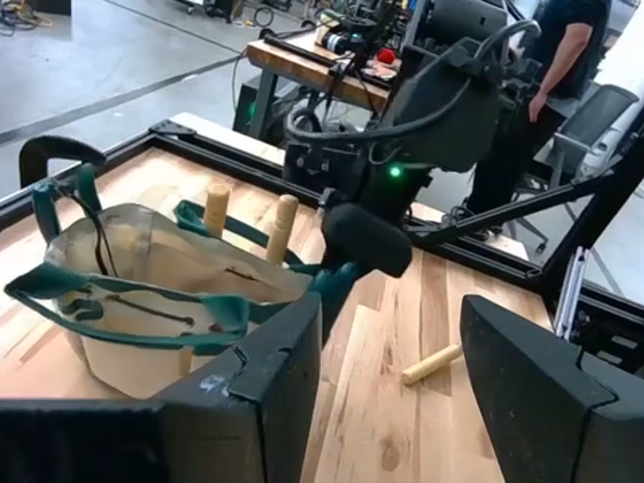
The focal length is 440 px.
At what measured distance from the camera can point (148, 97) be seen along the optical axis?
3.07 metres

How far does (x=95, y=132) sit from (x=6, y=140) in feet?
1.37

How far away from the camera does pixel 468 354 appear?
0.317 feet

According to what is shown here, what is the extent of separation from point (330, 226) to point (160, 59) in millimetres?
4056

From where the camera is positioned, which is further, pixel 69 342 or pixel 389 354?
pixel 389 354

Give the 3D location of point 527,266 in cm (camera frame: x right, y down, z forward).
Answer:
(38.3, 4.6, 78.0)

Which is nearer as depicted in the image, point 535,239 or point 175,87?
point 535,239

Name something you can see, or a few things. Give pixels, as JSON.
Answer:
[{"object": "person", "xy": [565, 67]}]

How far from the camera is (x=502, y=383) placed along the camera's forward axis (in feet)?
0.26

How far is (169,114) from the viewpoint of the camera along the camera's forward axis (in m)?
2.94

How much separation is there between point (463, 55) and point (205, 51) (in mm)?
4616

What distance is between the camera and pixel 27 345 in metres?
0.41

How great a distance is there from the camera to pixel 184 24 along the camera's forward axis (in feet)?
16.26

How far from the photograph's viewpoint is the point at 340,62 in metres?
1.75

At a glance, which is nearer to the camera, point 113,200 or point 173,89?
point 113,200

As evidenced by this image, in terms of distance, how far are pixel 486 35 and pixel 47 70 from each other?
3.41m

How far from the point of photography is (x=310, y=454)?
1.284ft

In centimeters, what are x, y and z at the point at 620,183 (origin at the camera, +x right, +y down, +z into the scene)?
(45.6, -8.9, 63.0)
